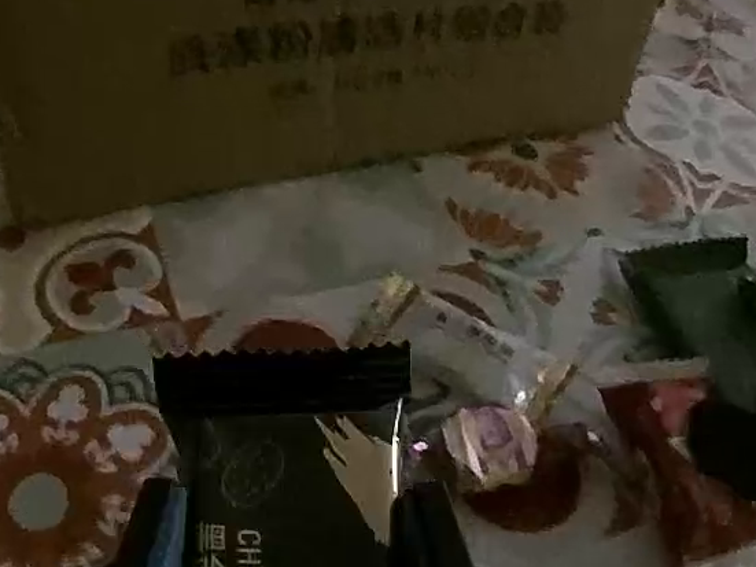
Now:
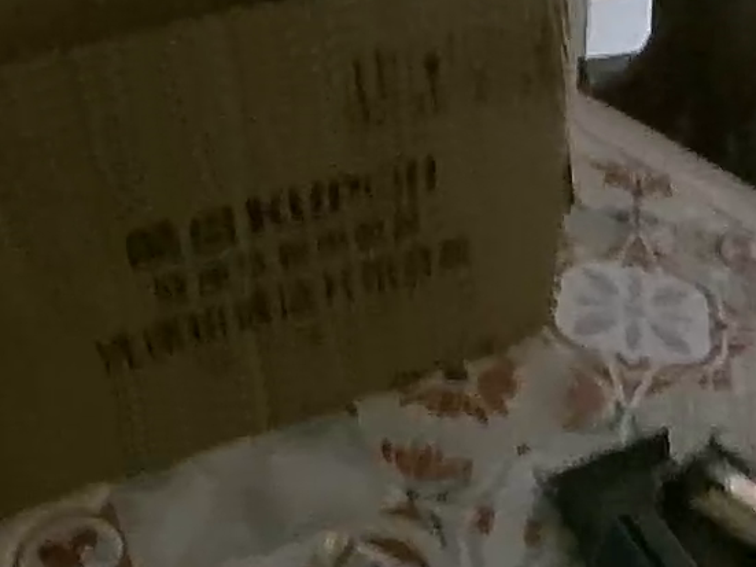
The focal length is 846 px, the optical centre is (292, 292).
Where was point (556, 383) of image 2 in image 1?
[627, 177]
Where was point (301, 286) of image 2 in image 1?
[391, 18]
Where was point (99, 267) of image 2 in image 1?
out of view
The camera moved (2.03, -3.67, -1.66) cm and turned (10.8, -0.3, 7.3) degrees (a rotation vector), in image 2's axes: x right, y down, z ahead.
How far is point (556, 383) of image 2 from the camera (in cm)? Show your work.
Match in image 1: (627, 177)
Lens distortion: too large to triangulate
Depth by eye ~ 31.0 cm
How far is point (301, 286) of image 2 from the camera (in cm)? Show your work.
Match in image 1: (391, 18)
Lens distortion: too large to triangulate
Depth by eye ~ 27.2 cm
